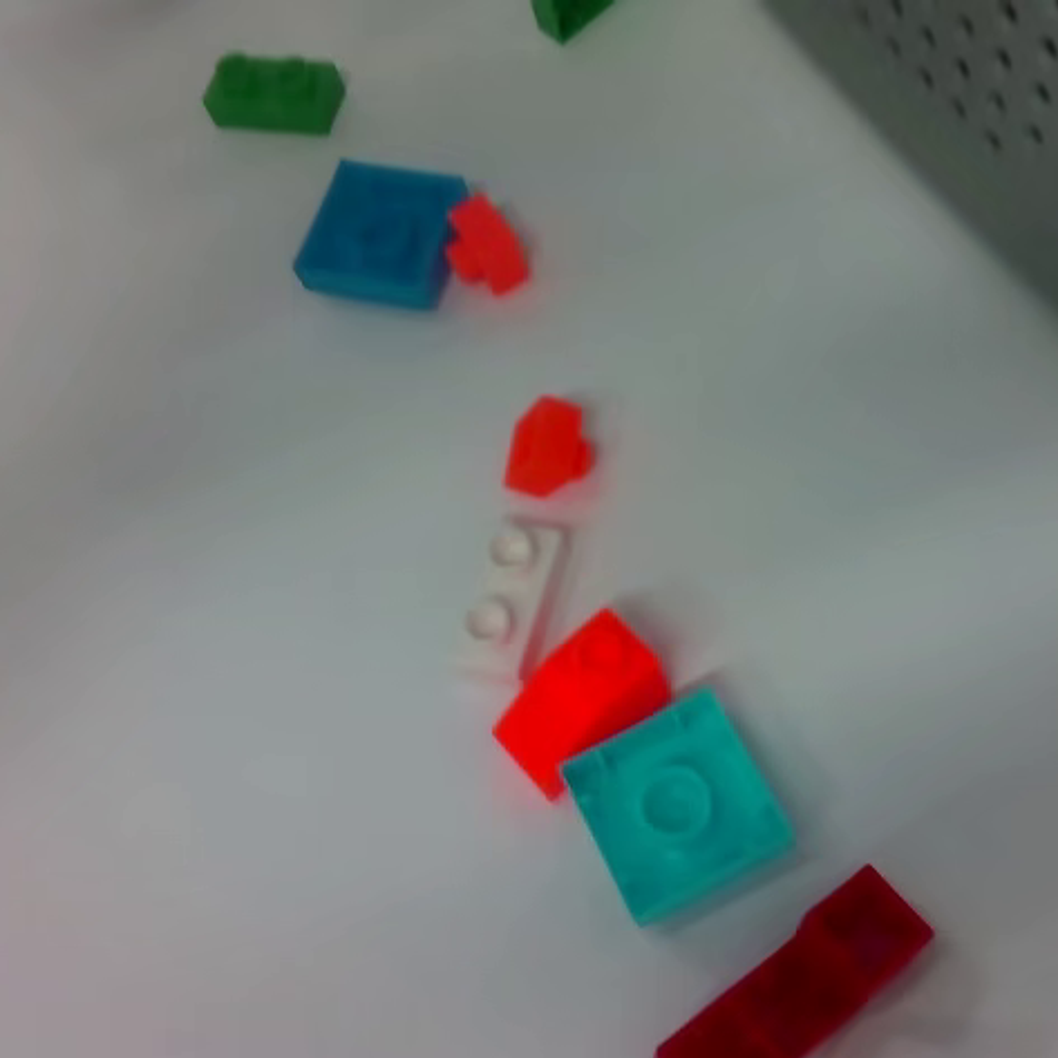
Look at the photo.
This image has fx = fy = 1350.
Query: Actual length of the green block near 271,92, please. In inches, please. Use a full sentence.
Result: The overall length of the green block near 271,92 works out to 1.3 in.
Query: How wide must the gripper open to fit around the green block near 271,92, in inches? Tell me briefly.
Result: The green block near 271,92 measures 0.7 in across.
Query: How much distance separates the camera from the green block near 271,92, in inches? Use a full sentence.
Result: The picture puts the green block near 271,92 at a depth of 13.2 in.
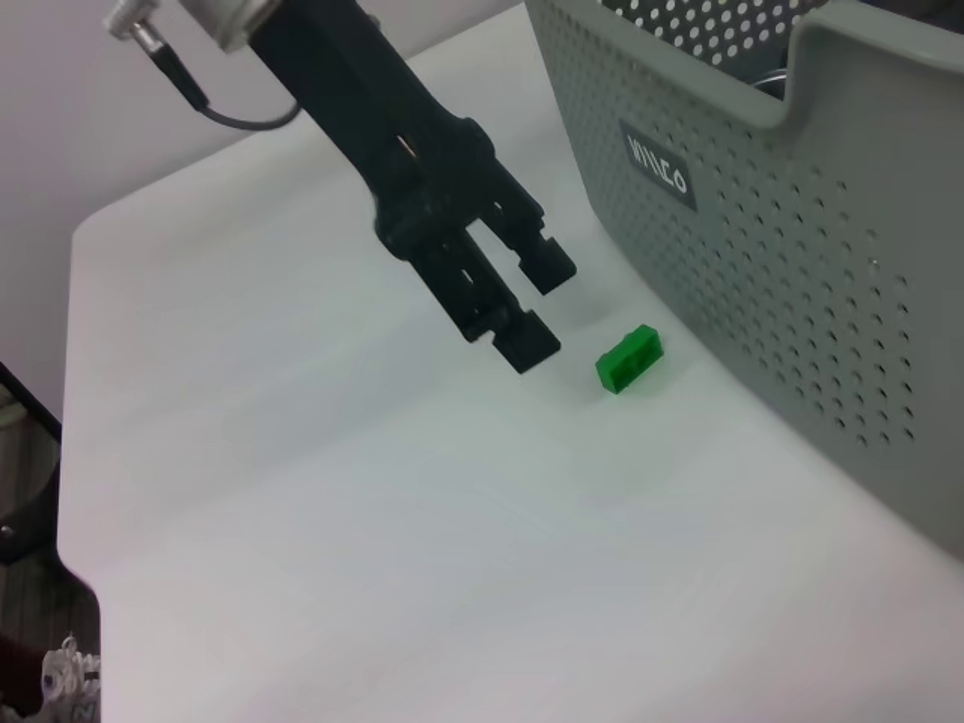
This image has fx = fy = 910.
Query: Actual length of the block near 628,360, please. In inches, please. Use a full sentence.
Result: The overall length of the block near 628,360 works out to 1.3 in.
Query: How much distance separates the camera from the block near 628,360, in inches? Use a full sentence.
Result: The picture puts the block near 628,360 at a depth of 16.2 in.
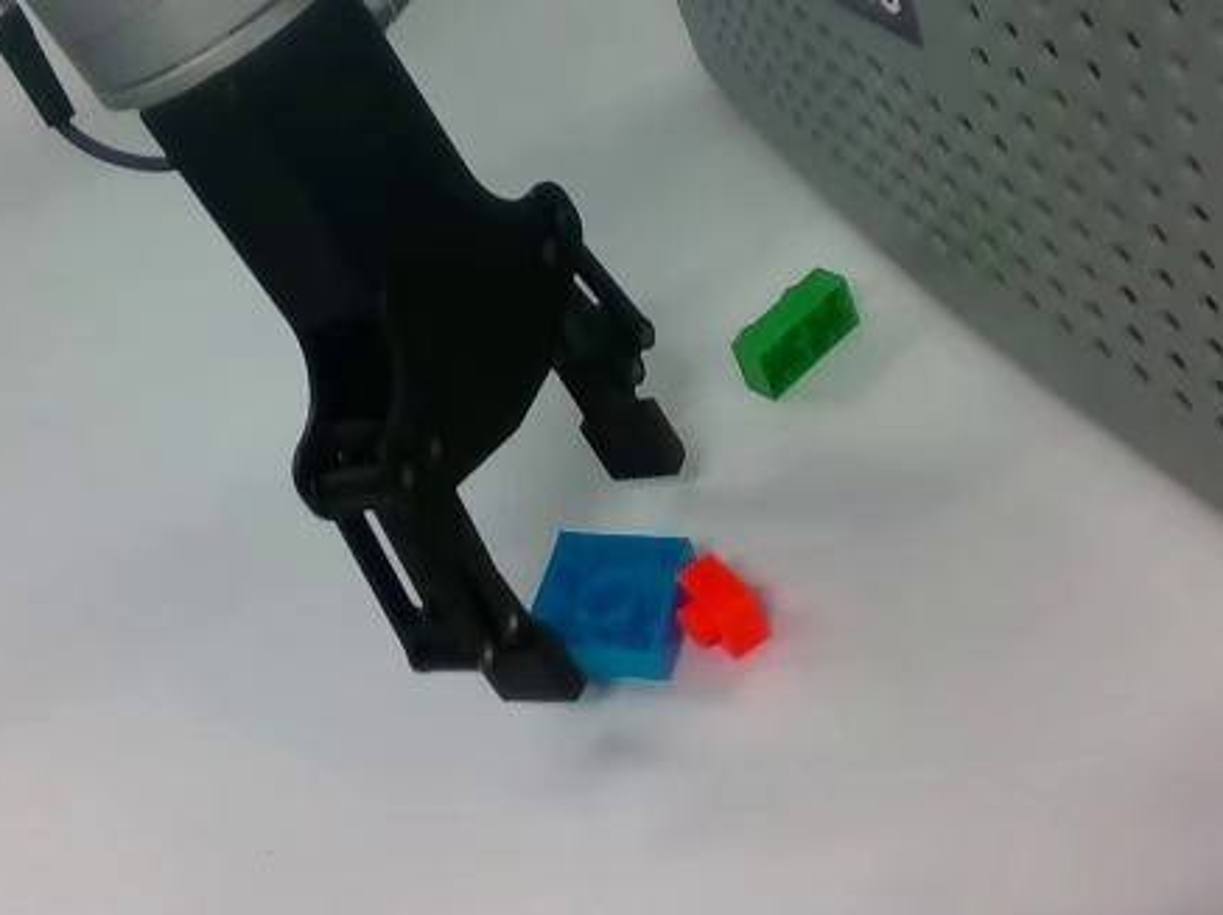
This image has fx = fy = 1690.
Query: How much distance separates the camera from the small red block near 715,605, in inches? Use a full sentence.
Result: The picture puts the small red block near 715,605 at a depth of 14.0 in.
